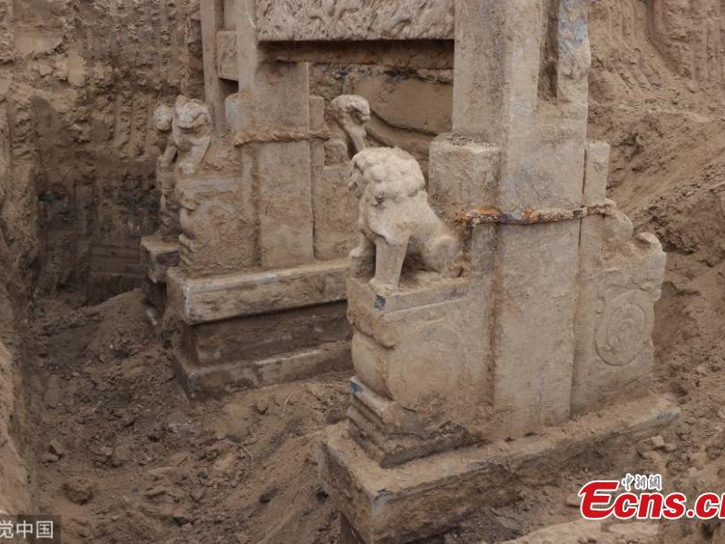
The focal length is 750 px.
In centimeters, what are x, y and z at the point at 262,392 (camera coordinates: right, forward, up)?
(-71, 531, -85)

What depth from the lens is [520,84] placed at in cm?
298

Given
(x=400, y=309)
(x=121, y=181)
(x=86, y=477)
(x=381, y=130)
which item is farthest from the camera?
(x=381, y=130)

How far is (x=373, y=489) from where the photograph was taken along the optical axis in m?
3.01

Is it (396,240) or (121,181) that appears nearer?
(396,240)

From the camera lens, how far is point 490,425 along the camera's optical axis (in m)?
3.33

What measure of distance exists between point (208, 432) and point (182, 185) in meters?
1.70

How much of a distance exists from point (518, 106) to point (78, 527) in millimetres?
3290

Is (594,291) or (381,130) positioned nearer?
(594,291)

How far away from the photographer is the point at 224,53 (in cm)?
554

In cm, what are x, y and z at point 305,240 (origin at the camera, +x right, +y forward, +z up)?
(-42, 547, 23)

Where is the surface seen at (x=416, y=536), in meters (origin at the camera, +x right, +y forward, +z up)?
(0.23, 3.15, -1.10)

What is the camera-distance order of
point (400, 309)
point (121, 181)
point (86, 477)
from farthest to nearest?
point (121, 181) → point (86, 477) → point (400, 309)

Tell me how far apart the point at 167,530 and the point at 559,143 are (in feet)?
9.95

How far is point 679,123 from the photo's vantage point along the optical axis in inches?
251

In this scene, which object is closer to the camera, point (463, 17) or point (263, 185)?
point (463, 17)

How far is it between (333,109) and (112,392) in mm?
2731

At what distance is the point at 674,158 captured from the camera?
6217 mm

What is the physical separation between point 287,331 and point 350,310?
2.18 metres

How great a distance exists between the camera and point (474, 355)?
3.27m

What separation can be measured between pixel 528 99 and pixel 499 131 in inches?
6.7

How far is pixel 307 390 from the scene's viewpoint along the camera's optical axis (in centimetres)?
527

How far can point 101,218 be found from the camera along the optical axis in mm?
7331
